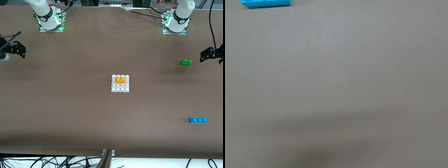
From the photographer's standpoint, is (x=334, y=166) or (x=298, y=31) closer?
(x=298, y=31)

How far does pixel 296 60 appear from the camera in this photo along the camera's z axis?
0.534m

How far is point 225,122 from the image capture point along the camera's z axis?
0.540m

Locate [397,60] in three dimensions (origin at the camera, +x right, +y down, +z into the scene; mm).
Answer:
(140, -53, 545)

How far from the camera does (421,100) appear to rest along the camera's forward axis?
0.558 metres

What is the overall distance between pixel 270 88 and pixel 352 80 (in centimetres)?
19.1

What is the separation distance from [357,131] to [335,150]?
7.3cm

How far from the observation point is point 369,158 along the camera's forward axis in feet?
1.859

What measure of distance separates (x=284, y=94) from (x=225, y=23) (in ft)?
0.642

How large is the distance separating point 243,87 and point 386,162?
0.391 metres

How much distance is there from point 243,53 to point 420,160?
1.630ft

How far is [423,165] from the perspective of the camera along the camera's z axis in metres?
0.575

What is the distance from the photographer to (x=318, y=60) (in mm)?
536

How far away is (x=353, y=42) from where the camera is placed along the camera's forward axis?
0.536 m

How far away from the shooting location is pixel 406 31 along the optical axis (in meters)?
0.539

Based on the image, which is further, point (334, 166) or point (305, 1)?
point (334, 166)

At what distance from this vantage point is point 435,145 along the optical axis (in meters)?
0.572

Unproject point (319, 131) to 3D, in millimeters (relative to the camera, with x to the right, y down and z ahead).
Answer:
(-42, 115, 553)

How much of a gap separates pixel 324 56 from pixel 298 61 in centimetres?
6.1

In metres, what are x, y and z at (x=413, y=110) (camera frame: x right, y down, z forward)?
(0.188, 0.064, 0.559)
